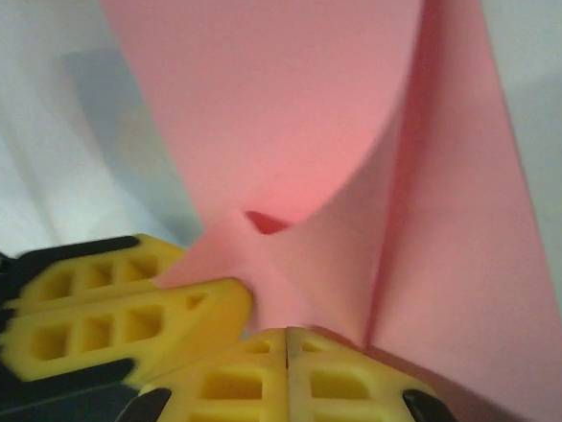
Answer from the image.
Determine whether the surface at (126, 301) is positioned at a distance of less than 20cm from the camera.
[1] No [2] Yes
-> [2]
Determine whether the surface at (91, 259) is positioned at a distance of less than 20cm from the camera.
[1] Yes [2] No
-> [1]
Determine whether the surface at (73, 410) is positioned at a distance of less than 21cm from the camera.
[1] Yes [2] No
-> [1]
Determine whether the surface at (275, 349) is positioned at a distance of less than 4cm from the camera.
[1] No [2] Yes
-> [1]
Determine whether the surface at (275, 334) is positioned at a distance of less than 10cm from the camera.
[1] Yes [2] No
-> [1]
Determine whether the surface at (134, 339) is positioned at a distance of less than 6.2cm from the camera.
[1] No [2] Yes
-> [1]
